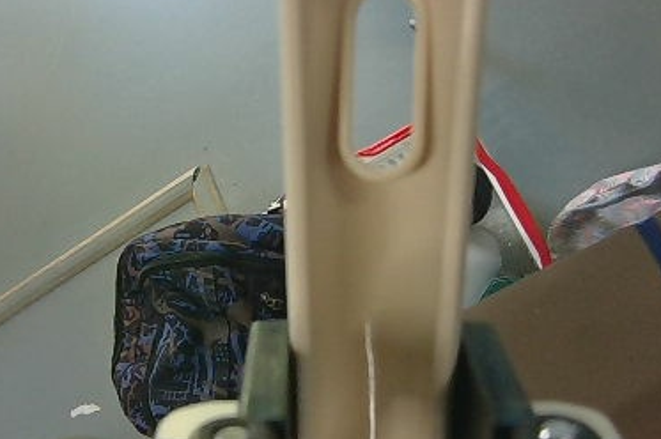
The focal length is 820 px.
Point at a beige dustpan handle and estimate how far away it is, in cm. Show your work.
Pixel: (374, 238)
Opposite edges: (289, 215), (468, 215)
Apparent size = 468 - 289 = 179 px
Physical size ≈ 3.0 cm
Depth = focal length * physical size / apparent size = 820 * 3.0 / 179 = 13.7 cm
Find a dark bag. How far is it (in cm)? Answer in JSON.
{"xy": [197, 280], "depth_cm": 108.7}
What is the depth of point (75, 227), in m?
1.633
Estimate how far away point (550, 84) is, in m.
1.272
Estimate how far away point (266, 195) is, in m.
1.469
